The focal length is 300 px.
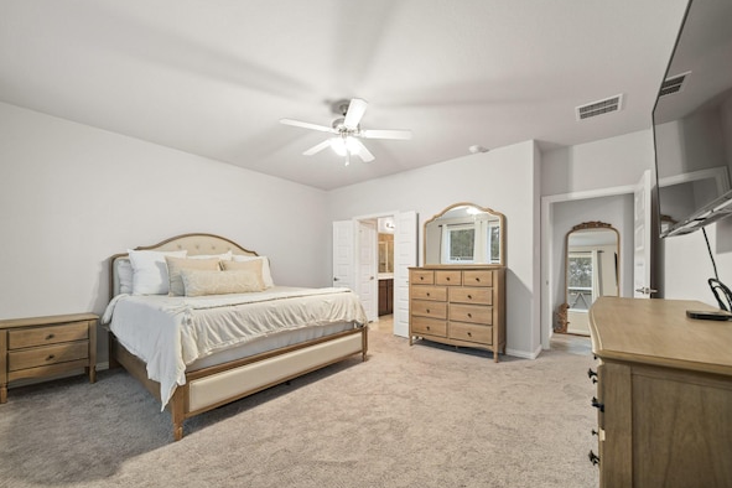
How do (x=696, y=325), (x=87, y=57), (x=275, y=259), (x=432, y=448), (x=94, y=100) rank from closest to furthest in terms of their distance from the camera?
1. (x=696, y=325)
2. (x=432, y=448)
3. (x=87, y=57)
4. (x=94, y=100)
5. (x=275, y=259)

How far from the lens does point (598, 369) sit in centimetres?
76

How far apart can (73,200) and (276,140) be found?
7.12 feet

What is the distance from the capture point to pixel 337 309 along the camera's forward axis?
3.12 meters

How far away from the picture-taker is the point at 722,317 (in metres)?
1.13

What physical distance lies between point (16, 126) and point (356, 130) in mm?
3200

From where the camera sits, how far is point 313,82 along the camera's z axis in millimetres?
2453

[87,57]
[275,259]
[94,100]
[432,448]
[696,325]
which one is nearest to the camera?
[696,325]

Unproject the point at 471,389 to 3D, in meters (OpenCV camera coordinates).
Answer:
(0.94, 1.30, 2.65)

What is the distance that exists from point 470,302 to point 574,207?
267cm

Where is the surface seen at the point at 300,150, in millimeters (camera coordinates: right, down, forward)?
(-844, -1202, 3937)

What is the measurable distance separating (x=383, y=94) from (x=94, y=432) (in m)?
3.28

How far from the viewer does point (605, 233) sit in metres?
4.61

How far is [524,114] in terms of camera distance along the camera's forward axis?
299 cm

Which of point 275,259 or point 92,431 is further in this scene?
point 275,259

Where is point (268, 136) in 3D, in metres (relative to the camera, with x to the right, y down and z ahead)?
(-1.12, -1.23, 3.51)

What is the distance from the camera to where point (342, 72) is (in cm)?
232

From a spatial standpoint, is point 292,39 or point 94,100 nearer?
point 292,39

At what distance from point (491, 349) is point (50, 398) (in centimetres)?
422

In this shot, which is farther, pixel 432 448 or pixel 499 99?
pixel 499 99

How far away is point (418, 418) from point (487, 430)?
47 centimetres

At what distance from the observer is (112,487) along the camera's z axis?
1.51 m

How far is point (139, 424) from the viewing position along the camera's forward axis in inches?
83.0
